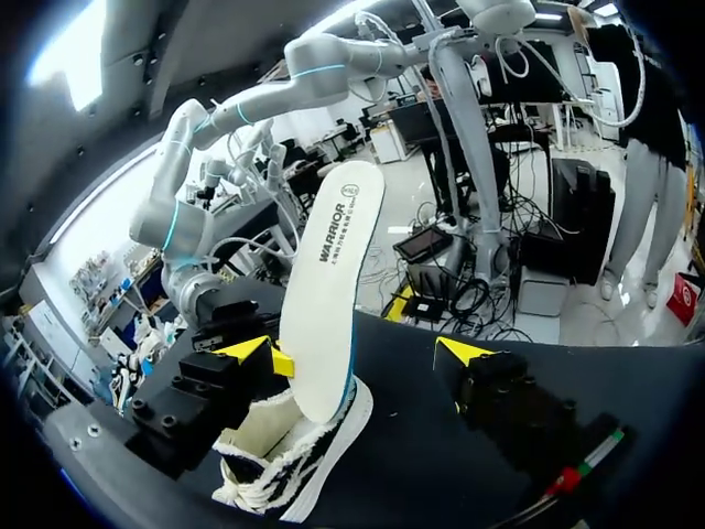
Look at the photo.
| camera range to the spot at x=260, y=298 | 0.5 m. |
| the spot at x=418, y=205 depth (from camera) | 2.3 m. |
| depth reading for the spot at x=397, y=144 | 3.6 m. |
| less depth (the spot at x=371, y=310 vs the spot at x=248, y=99) | The spot at x=248, y=99. |
| estimated depth of the spot at x=266, y=203 | 1.4 m. |
| lens-to-spot at x=302, y=74 distance | 0.4 m. |
| d(the spot at x=397, y=144, the spot at x=302, y=74) | 3.7 m. |
